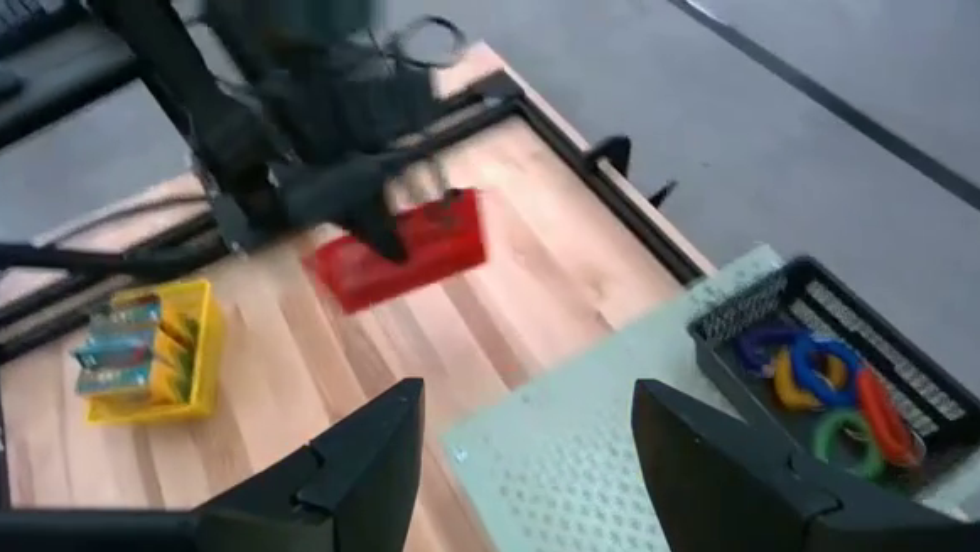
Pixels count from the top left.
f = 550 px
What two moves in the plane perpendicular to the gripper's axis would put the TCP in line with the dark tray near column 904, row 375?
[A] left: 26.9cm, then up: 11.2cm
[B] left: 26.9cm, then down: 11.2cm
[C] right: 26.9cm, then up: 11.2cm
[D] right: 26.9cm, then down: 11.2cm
D
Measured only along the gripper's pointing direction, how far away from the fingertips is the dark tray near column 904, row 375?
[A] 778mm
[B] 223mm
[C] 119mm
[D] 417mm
B
